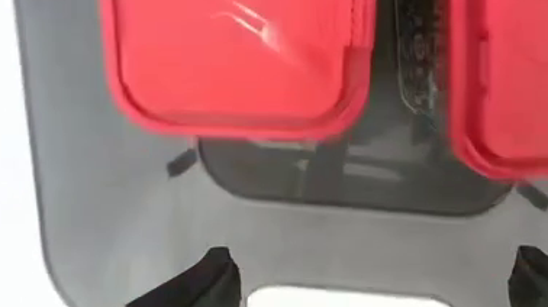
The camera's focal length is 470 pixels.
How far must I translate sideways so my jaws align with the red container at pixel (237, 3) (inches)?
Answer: 1.0 left
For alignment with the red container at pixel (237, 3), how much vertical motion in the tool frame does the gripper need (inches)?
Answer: 2.3 up
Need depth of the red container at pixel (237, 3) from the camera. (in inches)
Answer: 2.8
